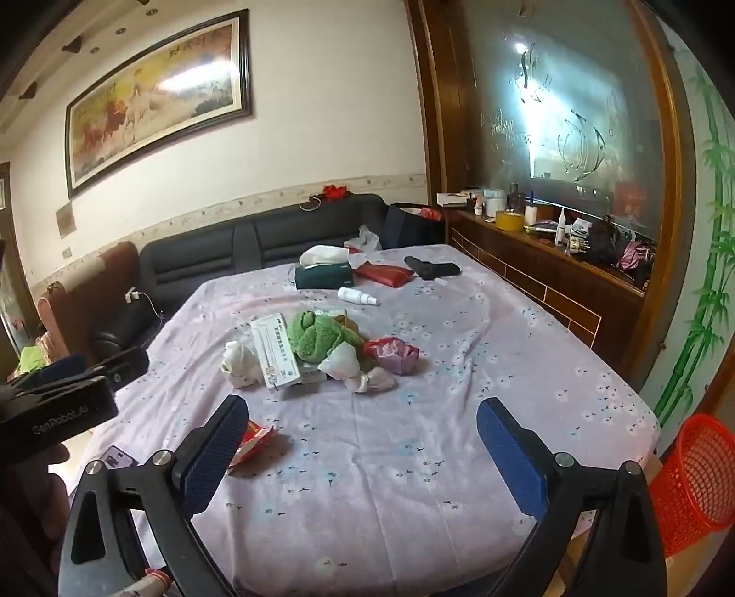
[INFO] depth order the surface at column 446, row 447 vs the surface at column 440, row 523 - farther: the surface at column 446, row 447
[INFO] the surface at column 329, row 157 camera range: 66 inches
[INFO] dist the surface at column 446, row 447 to the surface at column 181, row 173: 87 inches
[INFO] far object the surface at column 181, row 173 vs the surface at column 308, row 277: the surface at column 181, row 173
[INFO] the surface at column 140, row 295 → the surface at column 489, row 474 length: 85 inches
[INFO] range the surface at column 308, row 277 to the surface at column 329, row 157: 55 inches
[INFO] the surface at column 140, row 295/the surface at column 489, row 474 closer to camera: the surface at column 489, row 474
